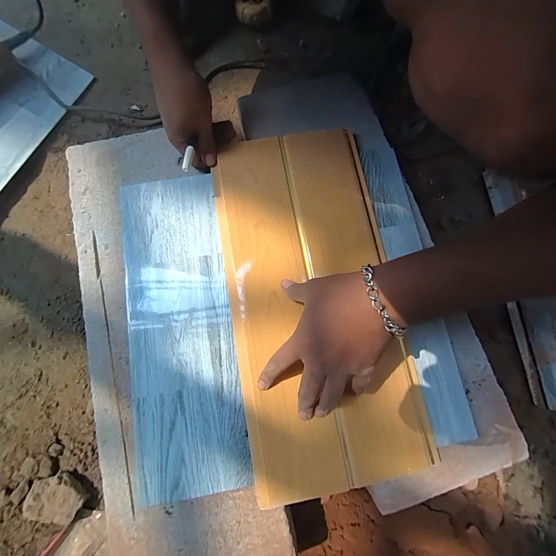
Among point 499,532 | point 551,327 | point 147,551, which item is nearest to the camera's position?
point 147,551

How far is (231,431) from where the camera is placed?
33.4cm

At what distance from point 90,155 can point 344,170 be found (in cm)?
37.4

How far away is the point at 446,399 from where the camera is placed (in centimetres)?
34.8

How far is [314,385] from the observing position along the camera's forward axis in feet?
0.94

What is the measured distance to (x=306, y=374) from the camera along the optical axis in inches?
11.46

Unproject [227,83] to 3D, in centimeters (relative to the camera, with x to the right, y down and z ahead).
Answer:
(-9.5, -36.1, 53.2)

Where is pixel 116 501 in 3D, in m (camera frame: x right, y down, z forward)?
(-0.182, 0.252, 0.323)

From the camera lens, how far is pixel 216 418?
0.34 m

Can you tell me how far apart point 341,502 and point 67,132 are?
0.74 meters

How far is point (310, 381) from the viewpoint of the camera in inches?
11.31

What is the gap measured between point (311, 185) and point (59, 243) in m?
0.43

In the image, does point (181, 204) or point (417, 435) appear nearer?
point (417, 435)

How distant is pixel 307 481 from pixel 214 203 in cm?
35.8

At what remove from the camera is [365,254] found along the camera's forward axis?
1.224ft

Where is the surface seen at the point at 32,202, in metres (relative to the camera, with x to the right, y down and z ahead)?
(-0.423, -0.130, 0.494)

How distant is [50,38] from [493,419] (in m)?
0.95

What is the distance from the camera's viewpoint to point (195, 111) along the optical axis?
34.4cm

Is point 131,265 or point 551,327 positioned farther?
point 551,327

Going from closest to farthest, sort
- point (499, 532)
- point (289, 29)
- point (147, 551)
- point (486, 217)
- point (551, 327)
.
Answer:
point (147, 551), point (499, 532), point (551, 327), point (486, 217), point (289, 29)

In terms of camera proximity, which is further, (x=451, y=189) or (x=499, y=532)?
(x=451, y=189)

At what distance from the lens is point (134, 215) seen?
0.39 metres

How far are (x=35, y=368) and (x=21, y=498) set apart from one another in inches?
6.57
